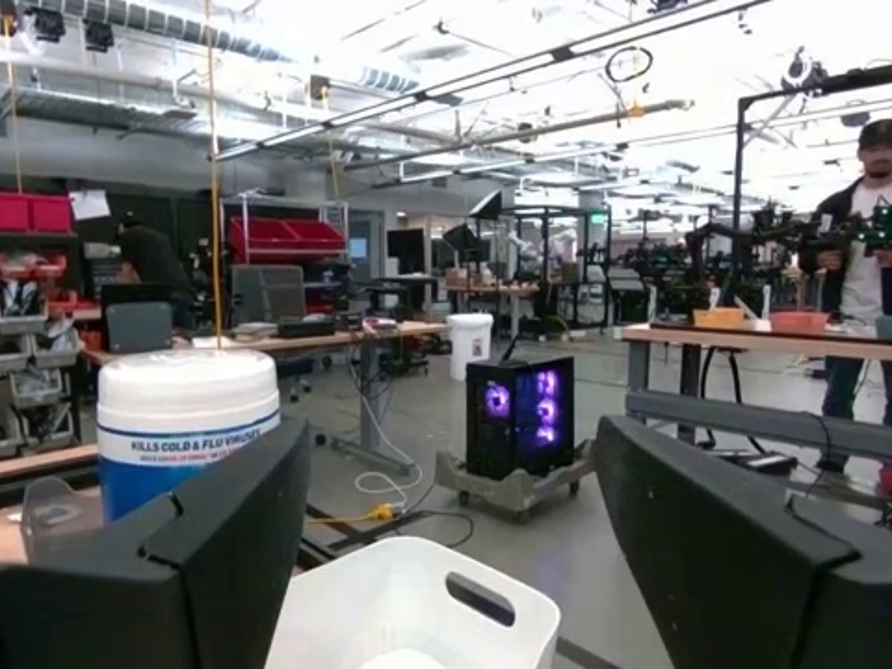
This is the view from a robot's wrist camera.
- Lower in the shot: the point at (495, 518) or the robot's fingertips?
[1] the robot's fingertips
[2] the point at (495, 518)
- [2]
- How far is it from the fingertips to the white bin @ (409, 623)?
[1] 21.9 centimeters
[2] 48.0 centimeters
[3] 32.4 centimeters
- [3]
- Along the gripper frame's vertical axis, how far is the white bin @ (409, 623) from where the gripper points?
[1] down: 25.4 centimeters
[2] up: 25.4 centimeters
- [1]
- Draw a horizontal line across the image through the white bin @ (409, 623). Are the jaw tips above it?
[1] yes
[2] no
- [1]
